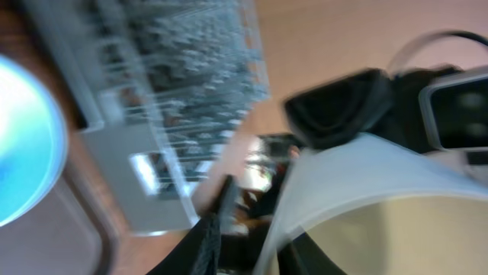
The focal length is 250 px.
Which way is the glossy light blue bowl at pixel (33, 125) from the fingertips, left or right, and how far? Something like 17 centimeters left.
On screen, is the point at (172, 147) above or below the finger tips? In the photo, the point at (172, 147) is above the finger tips.
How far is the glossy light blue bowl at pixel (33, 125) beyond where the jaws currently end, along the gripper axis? Close to 11 centimeters.
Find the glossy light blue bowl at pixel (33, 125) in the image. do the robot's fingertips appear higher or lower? In the image, the robot's fingertips appear lower than the glossy light blue bowl at pixel (33, 125).
